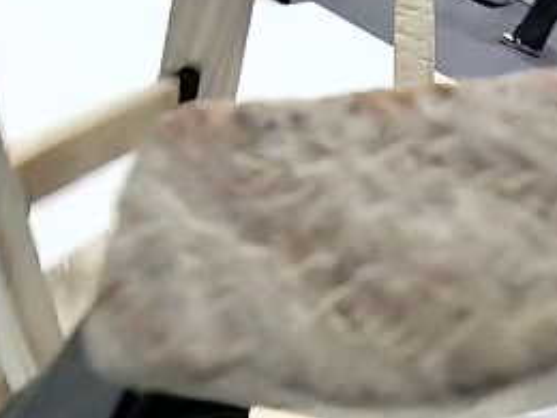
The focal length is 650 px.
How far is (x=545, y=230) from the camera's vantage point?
0.053m

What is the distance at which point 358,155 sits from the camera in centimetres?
6.0

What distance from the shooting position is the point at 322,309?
5.6 cm

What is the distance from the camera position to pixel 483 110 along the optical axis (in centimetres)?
5.8

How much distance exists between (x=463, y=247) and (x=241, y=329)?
2.0 cm

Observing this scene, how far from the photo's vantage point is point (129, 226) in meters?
0.065

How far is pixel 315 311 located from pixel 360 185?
0.040 ft

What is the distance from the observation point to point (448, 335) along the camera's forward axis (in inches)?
2.04

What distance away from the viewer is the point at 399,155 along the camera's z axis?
2.31 inches

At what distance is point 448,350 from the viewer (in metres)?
0.052

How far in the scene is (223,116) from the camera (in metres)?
0.065

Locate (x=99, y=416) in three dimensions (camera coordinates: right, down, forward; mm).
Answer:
(-16, 19, 63)

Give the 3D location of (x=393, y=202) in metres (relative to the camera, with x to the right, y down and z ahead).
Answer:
(0.010, -0.001, 0.057)

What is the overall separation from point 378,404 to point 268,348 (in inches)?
0.41

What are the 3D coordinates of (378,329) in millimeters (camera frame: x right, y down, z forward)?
(8, 10, 54)
